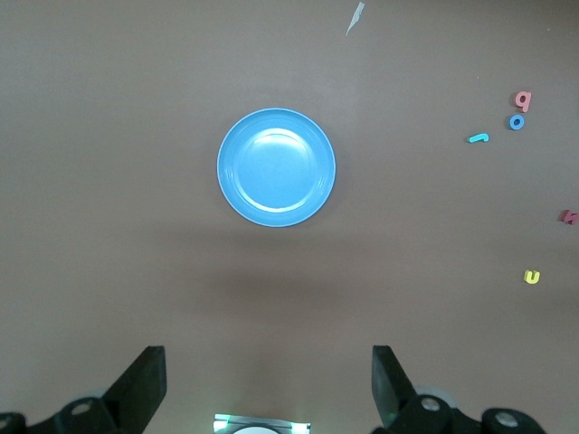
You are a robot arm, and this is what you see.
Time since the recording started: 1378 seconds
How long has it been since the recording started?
1378 seconds
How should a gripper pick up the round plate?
Grip it gently by its rim and keep it level while lifting.
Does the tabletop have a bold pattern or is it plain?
The tabletop is plain, with only some soft shadows and reflections on it.
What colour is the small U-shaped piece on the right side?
The U-shaped piece is yellow.
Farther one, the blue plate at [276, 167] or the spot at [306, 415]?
the spot at [306, 415]
